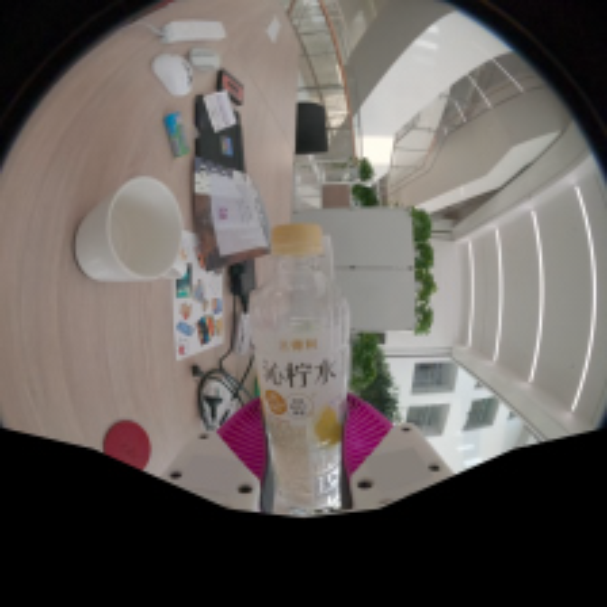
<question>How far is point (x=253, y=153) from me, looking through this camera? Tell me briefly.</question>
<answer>Its depth is about 1.8 ft.</answer>
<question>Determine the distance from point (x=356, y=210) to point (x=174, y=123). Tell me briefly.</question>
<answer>My estimate is 9.4 ft.</answer>
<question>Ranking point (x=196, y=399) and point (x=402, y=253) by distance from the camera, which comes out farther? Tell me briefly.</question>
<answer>Point (x=402, y=253), by depth.</answer>
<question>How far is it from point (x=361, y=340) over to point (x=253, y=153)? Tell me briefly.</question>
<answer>That's roughly 8.5 ft.</answer>
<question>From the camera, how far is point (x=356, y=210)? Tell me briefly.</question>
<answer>9.2 ft or so.</answer>
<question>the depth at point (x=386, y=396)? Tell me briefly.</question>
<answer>It's 13.4 ft away.</answer>
